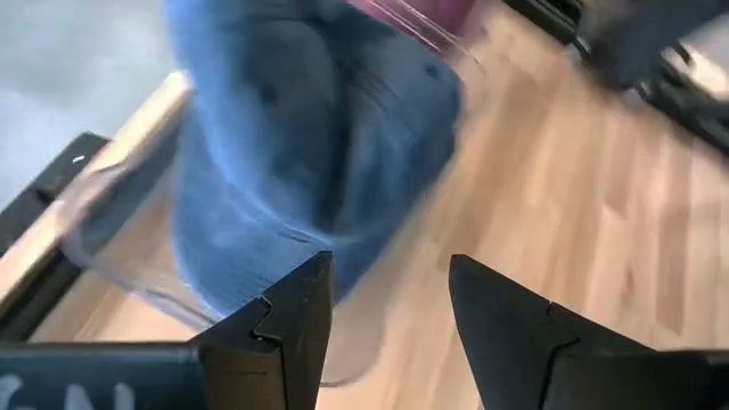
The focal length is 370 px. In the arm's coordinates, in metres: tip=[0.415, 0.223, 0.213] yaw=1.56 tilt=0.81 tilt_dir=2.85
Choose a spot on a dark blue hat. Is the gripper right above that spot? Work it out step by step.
Dark blue hat: pixel (308, 148)
Going straight down, the gripper lands at: (307, 335)
Gap right in the picture: about -0.025 m
Gap up in the picture: about 0.078 m
Picture right, in the arm's axes = (cos(yaw), sin(yaw)) = (cos(1.56), sin(1.56)) = (0.011, 1.000)
Picture up, in the arm's axes = (-sin(yaw), cos(yaw)) = (-1.000, 0.011)
Move = gap right * picture right + gap up * picture up = -0.025 * (0.011, 1.000) + 0.078 * (-1.000, 0.011) = (-0.078, -0.024) m
Target = tip + move = (0.415, 0.223) + (-0.078, -0.024) = (0.337, 0.199) m
Distance to move = sqrt((-0.078)^2 + (-0.024)^2) = 0.082 m
Lined up (within 0.02 m)? 0.082 >= 0.02, so no
